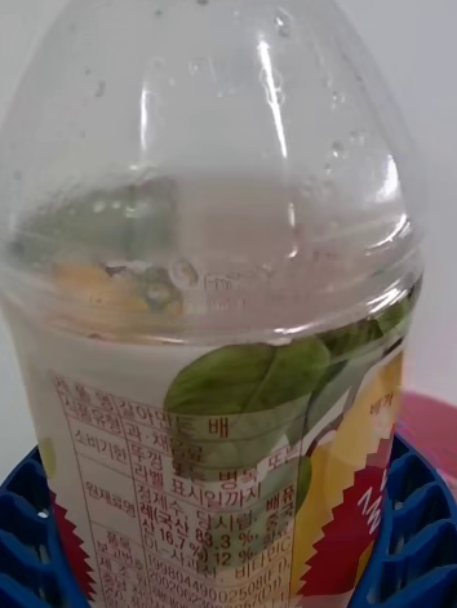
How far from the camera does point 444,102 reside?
16.07 inches

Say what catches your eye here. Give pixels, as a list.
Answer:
- bottle (212,275)

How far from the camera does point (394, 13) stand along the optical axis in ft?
1.244

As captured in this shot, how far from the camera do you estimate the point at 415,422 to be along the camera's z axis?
51.8 centimetres

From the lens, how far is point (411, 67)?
0.392 metres

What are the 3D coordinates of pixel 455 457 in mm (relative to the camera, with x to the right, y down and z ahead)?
(226, 152, 516)

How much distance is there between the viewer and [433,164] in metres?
0.423

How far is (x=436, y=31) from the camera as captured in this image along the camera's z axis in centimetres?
39.0

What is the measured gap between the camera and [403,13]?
380 mm

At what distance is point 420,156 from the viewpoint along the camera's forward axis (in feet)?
1.361
